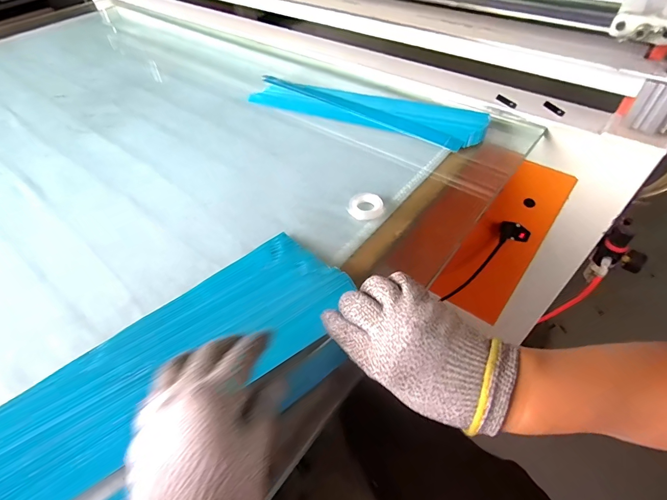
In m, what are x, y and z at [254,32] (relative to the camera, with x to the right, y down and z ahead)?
(-0.198, -0.545, 0.919)

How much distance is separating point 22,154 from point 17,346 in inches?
15.13

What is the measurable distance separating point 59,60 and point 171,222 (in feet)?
2.181

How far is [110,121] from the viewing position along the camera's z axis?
65.6 centimetres

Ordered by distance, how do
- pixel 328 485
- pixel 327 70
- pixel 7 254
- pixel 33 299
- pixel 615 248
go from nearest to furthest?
pixel 33 299 → pixel 7 254 → pixel 615 248 → pixel 327 70 → pixel 328 485

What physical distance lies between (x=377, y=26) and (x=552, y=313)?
0.760 metres

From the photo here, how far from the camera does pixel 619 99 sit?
0.562 metres

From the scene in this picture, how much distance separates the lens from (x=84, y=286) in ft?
1.362

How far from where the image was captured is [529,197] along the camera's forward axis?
2.260 feet

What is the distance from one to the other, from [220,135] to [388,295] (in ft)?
1.579

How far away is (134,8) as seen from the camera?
1173mm

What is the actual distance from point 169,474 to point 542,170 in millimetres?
688

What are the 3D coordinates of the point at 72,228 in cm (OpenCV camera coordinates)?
(-33.8, -2.8, 47.5)

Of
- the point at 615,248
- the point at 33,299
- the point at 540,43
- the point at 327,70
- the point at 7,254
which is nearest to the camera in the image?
the point at 33,299

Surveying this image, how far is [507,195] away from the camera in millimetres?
709

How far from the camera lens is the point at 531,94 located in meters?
0.643

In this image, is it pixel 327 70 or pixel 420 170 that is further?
pixel 327 70

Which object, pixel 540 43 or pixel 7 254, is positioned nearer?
pixel 7 254

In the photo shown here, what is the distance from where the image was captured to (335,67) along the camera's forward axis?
0.811m

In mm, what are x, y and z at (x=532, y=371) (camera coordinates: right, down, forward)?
(137, 84, 253)

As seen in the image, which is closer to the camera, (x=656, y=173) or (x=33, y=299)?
(x=33, y=299)

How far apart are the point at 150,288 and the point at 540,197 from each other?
2.163ft

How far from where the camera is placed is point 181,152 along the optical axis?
588mm
